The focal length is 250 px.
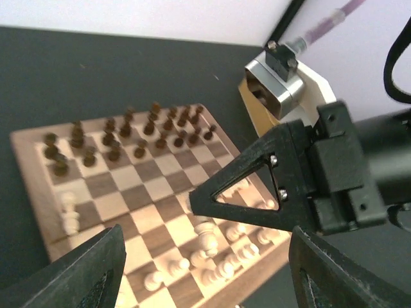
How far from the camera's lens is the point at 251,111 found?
1.753 feet

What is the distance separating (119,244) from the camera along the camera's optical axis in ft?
0.30

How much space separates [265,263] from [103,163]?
235 mm

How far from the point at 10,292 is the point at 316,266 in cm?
7.6

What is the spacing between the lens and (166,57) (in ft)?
1.82

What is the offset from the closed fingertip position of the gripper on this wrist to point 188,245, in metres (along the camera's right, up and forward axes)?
(-0.022, -0.070, 0.191)

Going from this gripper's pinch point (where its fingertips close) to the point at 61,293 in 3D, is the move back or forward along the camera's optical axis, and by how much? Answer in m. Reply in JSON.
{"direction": "back", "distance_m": 0.039}

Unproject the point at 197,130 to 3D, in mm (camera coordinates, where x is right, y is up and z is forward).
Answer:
(-13, 37, 377)

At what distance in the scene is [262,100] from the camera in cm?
19.3

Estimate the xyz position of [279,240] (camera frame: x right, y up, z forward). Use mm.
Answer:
(99, -116, 341)

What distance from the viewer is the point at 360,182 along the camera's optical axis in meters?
0.12

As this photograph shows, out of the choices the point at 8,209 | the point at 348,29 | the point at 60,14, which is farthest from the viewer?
the point at 348,29

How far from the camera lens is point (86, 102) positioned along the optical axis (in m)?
0.39

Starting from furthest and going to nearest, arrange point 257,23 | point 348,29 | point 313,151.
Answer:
point 257,23 → point 348,29 → point 313,151

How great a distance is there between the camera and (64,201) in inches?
9.88

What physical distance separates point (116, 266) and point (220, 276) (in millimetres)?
212

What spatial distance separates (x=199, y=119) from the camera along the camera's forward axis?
43.0cm

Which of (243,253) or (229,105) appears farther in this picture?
(229,105)

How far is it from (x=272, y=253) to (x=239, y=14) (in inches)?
25.55

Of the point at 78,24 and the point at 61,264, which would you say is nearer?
the point at 61,264

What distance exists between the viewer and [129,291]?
237mm

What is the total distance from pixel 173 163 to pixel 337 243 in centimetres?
30.5

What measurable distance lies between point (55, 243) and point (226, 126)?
340 millimetres

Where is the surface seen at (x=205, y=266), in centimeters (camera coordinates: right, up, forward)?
(-0.2, -12.5, 28.0)

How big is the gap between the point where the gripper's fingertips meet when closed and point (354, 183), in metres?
0.08

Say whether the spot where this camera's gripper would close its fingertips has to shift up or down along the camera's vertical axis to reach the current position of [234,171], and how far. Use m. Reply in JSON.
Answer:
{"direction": "up", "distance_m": 0.023}

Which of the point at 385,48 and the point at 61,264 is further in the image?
the point at 385,48
